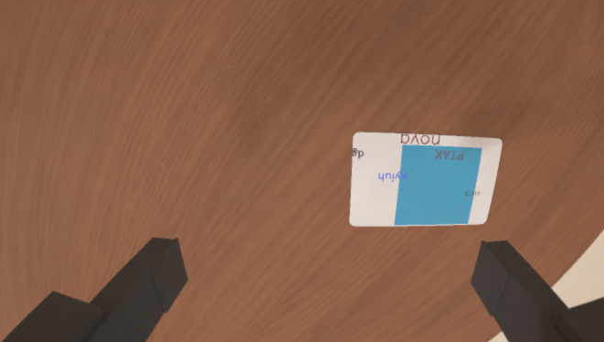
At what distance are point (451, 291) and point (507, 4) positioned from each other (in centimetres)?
18.5

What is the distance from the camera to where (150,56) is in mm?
146

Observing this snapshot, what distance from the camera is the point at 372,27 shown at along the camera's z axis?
0.131m

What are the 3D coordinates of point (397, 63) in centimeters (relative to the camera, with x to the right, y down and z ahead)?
(4.6, -5.3, 13.6)

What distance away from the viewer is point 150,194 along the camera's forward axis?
0.175 meters

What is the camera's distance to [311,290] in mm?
187

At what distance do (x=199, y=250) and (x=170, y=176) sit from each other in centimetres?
5.2

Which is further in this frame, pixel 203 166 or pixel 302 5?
pixel 203 166

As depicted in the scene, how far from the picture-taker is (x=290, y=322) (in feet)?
0.657

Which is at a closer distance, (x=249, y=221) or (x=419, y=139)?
(x=419, y=139)

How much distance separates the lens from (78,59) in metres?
0.149

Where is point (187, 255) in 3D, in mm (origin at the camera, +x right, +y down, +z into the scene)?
(-78, 56, 188)

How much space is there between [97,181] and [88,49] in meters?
0.088

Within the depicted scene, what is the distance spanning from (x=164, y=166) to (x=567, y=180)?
0.849 feet

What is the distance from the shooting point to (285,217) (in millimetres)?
170

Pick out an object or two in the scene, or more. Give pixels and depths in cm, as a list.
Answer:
- card [422, 179]: 15.4 cm

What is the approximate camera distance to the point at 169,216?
0.587 feet
